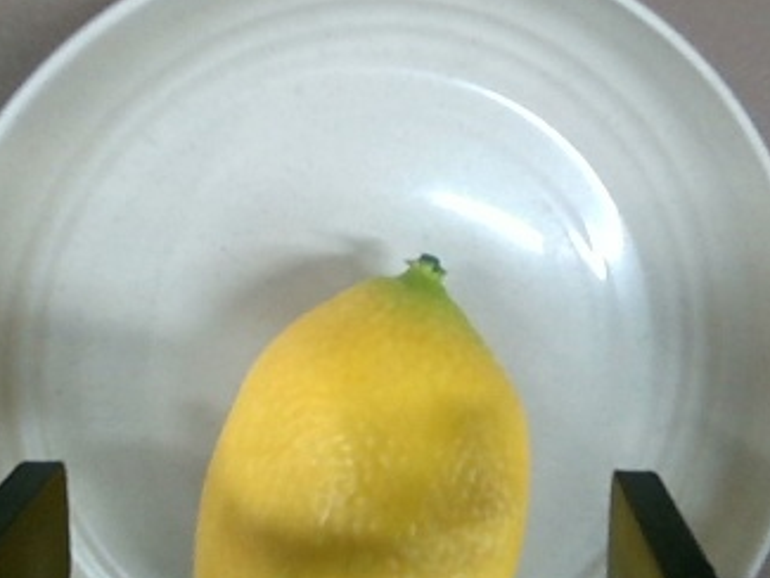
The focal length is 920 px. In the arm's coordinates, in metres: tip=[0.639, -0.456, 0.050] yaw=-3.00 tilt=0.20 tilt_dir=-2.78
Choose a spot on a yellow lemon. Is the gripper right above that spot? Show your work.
Yellow lemon: pixel (366, 501)
Where the gripper would land: (340, 513)
Error right in the picture ≈ 0.004 m
Error up in the picture ≈ 0.005 m
Picture right, in the arm's axes = (cos(yaw), sin(yaw)) = (cos(-3.00), sin(-3.00)) = (-0.990, -0.141)
Picture up, in the arm's axes = (-sin(yaw), cos(yaw)) = (0.141, -0.990)
Move = error right * picture right + error up * picture up = 0.004 * (-0.990, -0.141) + 0.005 * (0.141, -0.990) = (-0.003, -0.006) m
Goal = tip + move = (0.639, -0.456) + (-0.003, -0.006) = (0.636, -0.462) m
Length of the move = sqrt((-0.003)^2 + (-0.006)^2) = 0.007 m
Lined up (within 0.02 m)? 0.007 < 0.02, so yes
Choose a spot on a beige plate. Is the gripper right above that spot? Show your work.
Beige plate: pixel (84, 133)
Where the gripper would land: (340, 513)
Error right in the picture ≈ -0.047 m
Error up in the picture ≈ 0.068 m
Picture right, in the arm's axes = (cos(yaw), sin(yaw)) = (cos(-3.00), sin(-3.00)) = (-0.990, -0.141)
Picture up, in the arm's axes = (-sin(yaw), cos(yaw)) = (0.141, -0.990)
Move = error right * picture right + error up * picture up = -0.047 * (-0.990, -0.141) + 0.068 * (0.141, -0.990) = (0.056, -0.061) m
Goal = tip + move = (0.639, -0.456) + (0.056, -0.061) = (0.695, -0.517) m
Length of the move = sqrt(0.056^2 + (-0.061)^2) = 0.083 m
Lined up (within 0.02 m)? 0.083 >= 0.02, so no
